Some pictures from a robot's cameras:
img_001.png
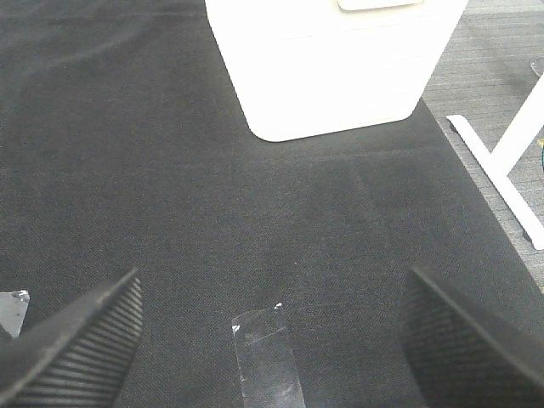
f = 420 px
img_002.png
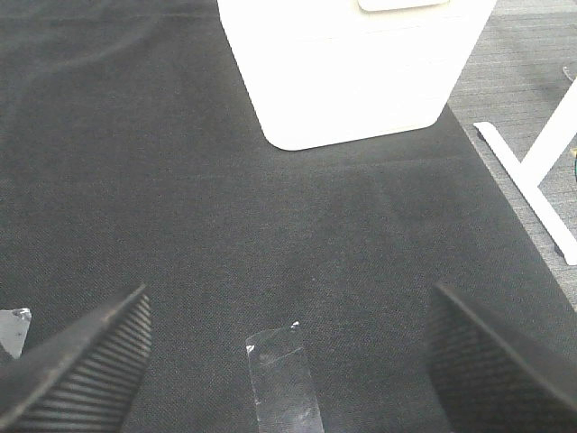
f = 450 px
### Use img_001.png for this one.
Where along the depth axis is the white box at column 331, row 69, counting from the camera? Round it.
42 cm

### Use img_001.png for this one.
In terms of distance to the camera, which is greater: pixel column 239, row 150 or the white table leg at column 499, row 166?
the white table leg at column 499, row 166

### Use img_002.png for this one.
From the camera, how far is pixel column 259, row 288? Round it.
39 cm

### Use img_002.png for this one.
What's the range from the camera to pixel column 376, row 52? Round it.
40 cm

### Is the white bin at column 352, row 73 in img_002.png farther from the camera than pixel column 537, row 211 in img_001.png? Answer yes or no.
no

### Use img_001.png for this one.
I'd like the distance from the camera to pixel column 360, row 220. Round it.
43 cm

